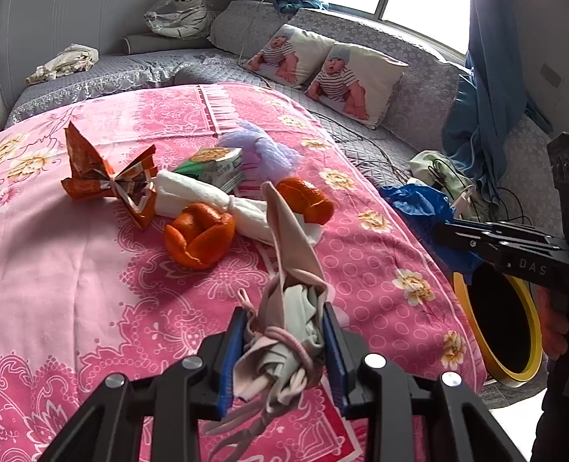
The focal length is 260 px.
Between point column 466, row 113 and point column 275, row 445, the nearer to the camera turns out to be point column 275, row 445.
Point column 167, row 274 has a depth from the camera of 7.9 in.
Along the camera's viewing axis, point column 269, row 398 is 3.4 in out.
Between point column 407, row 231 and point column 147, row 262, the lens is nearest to point column 147, row 262.
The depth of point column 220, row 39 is 63.7 in.
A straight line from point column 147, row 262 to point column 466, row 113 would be 43.9 in long.
